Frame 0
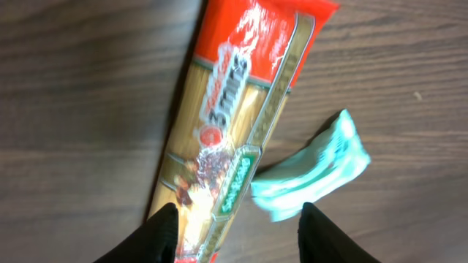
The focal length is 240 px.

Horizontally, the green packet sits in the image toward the right.
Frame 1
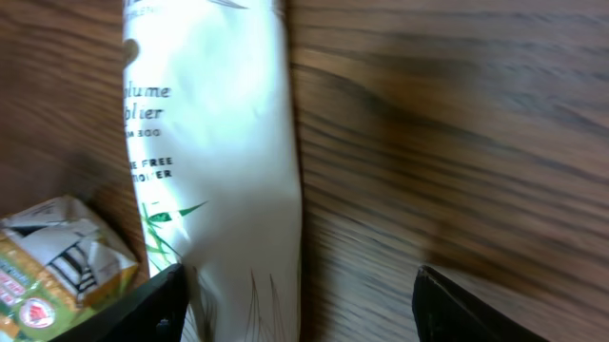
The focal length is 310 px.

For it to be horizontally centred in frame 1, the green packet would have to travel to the right.
